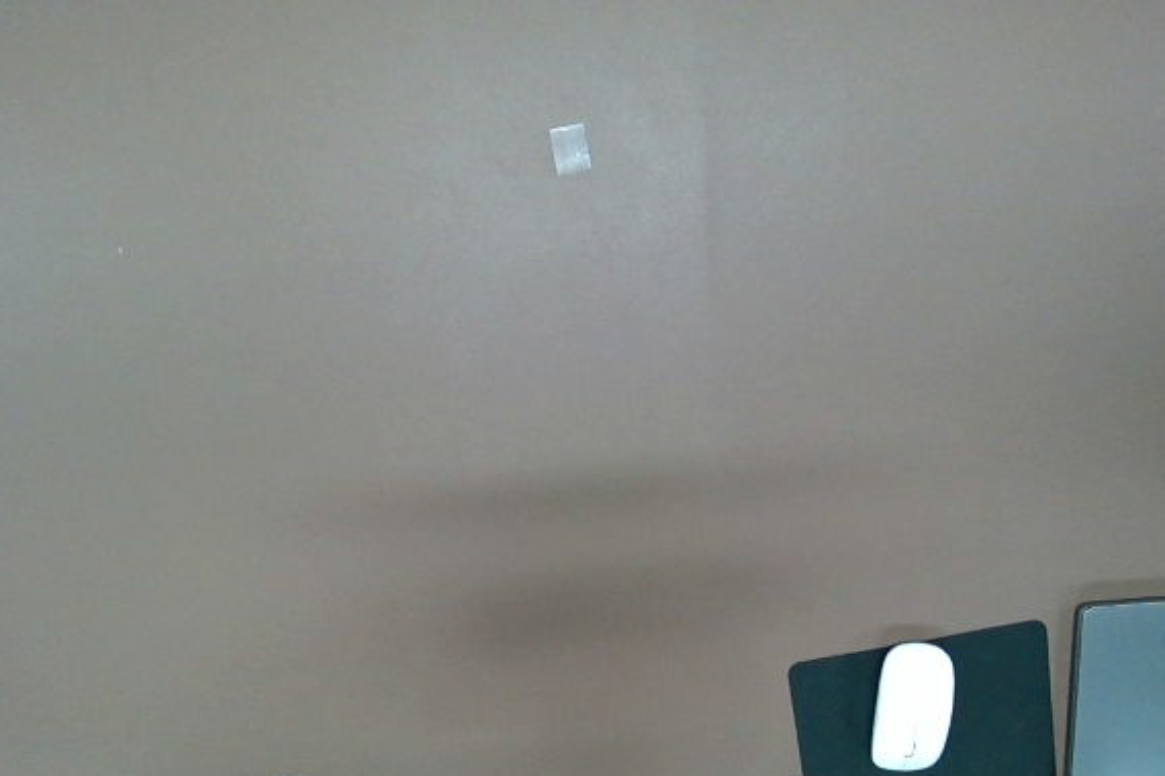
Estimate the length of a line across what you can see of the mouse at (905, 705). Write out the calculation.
True size ≈ 5.8 cm
Endpoints: (878, 703), (951, 711)
Size in pixels = sqrt((951 - 878)^2 + (711 - 703)^2) = 73 px
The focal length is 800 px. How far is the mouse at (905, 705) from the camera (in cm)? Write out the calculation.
Distance = focal length * true size / size in pixels = 800 * 5.8 / 73 = 63.6 cm
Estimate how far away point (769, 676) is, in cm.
63.2
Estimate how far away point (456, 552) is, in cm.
61.0
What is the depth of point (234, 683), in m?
0.638
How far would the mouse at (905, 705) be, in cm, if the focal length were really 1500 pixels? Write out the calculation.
Distance = focal length * true size / size in pixels = 1500 * 5.8 / 73 = 119.2 cm
